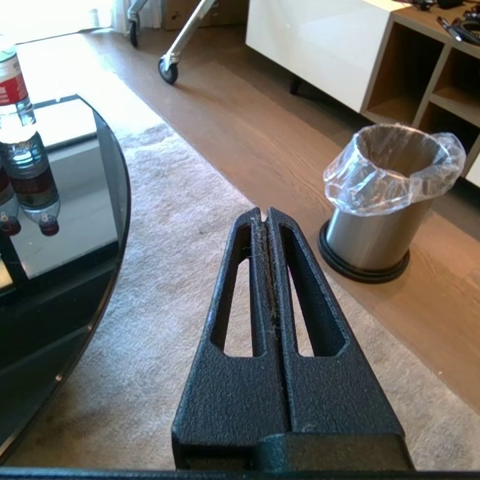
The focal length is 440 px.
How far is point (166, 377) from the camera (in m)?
0.858
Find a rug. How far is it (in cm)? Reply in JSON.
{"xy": [100, 429], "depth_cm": 78.4}
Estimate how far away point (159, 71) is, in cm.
170.4
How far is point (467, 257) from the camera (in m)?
1.130
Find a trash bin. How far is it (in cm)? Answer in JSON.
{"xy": [361, 234], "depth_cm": 98.3}
